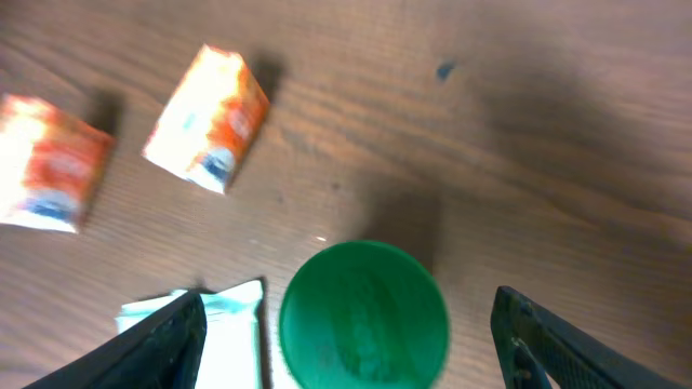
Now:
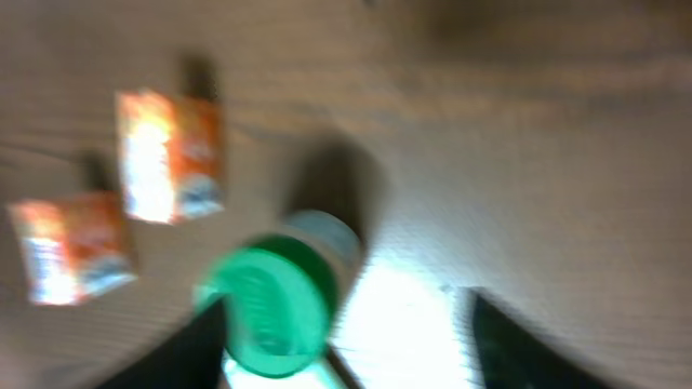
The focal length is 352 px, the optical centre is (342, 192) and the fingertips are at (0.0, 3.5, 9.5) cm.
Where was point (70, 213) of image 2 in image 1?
[63, 127]
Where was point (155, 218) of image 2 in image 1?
[164, 166]
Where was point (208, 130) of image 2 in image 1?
[256, 118]
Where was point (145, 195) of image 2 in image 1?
[171, 137]
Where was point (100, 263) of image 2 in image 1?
[56, 197]
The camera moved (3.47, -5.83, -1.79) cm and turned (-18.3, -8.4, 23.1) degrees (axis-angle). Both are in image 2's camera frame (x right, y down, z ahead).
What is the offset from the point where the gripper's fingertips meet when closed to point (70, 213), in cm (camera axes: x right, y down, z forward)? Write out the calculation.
In image 1: (63, 127)
Lens distortion: small
With the camera's turn undone = (63, 127) rotated by (18.3, 8.4, -23.1) degrees = (101, 122)
Shift in y = 122 - 213 = -91 px
Pixels from centre = 122 - 192 = -70 px
Depth = (focal length * move down - pixels from centre * move ahead) / shift = (352 * (-5.83) - (-70) * (-1.79)) / (-91) = (-2052.16 - 125.3) / (-91) = -2177.46 / (-91) = 23.9 cm
Right of the camera ~ -18.7 cm
Down from the camera ~ 1.4 cm
From the fingertips = (right, down, depth) - fingertips = (-18.7, 1.4, 23.9) - (0.0, 3.5, 9.5) = (-18.7, -2.1, 14.4) cm
Between the fingers? no
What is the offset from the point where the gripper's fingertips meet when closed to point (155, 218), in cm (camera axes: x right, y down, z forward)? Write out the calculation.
In image 1: (164, 166)
Lens distortion: small
With the camera's turn undone = (164, 166) rotated by (18.3, 8.4, -23.1) degrees = (200, 118)
Shift in y = 118 - 218 = -100 px
Pixels from centre = 118 - 192 = -74 px
Depth = (focal length * move down - pixels from centre * move ahead) / shift = (352 * (-5.83) - (-74) * (-1.79)) / (-100) = (-2052.16 - 132.46) / (-100) = -2184.62 / (-100) = 21.8 cm
Right of the camera = (x - centre x) * depth / focal length = (155 - 342) * 21.8 / 352 = -11.6 cm
Down from the camera = (y - centre y) * depth / focal length = (218 - 192) * 21.8 / 352 = 1.6 cm
From the fingertips = (right, down, depth) - fingertips = (-11.6, 1.6, 21.8) - (0.0, 3.5, 9.5) = (-11.6, -1.9, 12.3) cm
Between the fingers? no
